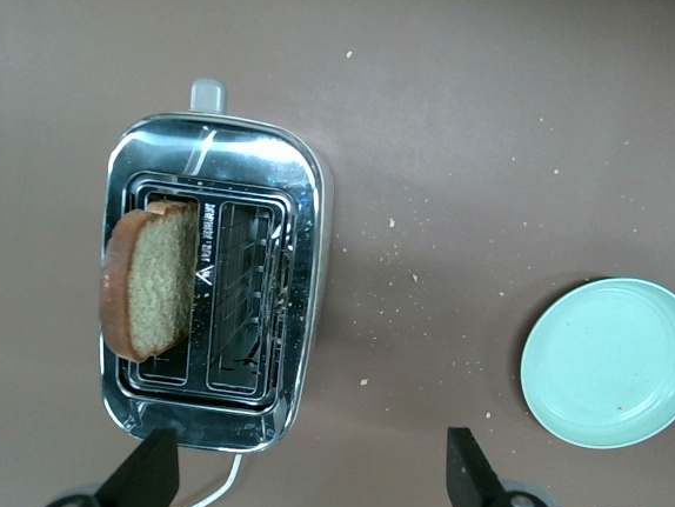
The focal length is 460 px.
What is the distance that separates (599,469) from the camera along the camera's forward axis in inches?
20.98

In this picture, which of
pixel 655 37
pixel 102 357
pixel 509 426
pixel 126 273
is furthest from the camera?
pixel 509 426

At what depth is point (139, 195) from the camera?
1.019ft

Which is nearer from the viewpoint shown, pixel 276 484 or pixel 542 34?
pixel 542 34

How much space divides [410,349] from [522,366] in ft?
0.402

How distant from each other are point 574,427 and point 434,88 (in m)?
0.411

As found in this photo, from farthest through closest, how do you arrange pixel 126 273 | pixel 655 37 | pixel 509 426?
pixel 509 426
pixel 655 37
pixel 126 273

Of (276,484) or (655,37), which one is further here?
(276,484)

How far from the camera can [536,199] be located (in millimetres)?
484

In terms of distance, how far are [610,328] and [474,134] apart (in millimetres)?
264

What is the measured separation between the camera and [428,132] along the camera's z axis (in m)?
0.476

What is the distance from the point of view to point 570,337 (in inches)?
19.72

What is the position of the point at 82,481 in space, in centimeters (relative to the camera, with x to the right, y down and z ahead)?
(-31.4, 28.2, 55.4)

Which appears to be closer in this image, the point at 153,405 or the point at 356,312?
the point at 153,405

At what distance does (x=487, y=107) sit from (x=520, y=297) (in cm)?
20.7

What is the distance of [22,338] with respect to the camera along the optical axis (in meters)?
0.525

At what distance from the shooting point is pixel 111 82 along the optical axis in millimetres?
476

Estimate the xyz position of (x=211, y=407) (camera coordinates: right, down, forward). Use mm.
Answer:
(-93, 114, 334)

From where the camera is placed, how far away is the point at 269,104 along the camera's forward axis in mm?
475

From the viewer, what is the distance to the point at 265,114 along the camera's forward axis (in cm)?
47.7

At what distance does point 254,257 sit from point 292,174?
68 millimetres

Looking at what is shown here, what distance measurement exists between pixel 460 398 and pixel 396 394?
0.074 metres

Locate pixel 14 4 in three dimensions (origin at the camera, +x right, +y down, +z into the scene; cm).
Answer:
(-32.5, -25.1, 46.7)
